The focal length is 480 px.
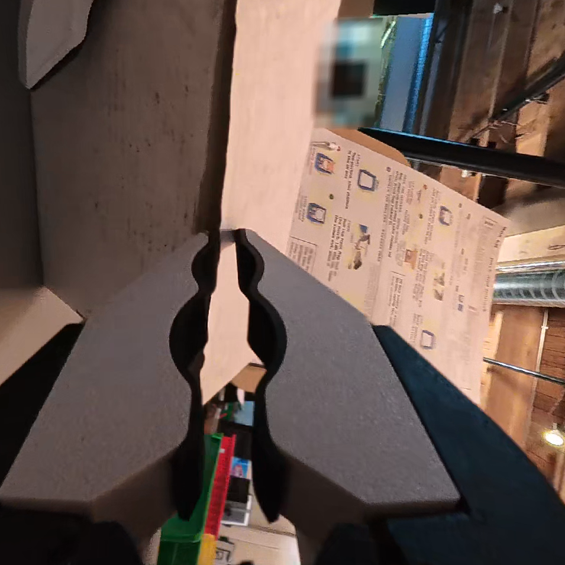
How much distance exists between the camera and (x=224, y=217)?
13.4cm

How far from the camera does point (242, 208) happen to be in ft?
0.454

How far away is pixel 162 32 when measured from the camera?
0.126 meters

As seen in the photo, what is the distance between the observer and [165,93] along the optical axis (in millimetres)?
131

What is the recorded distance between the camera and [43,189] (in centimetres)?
19.0

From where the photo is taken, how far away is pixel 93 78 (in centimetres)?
14.8

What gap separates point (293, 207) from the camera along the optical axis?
6.42 inches

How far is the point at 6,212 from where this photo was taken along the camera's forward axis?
0.181 m

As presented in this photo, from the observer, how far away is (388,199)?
637 mm

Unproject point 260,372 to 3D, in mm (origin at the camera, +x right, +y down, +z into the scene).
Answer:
(-27, 87, 471)
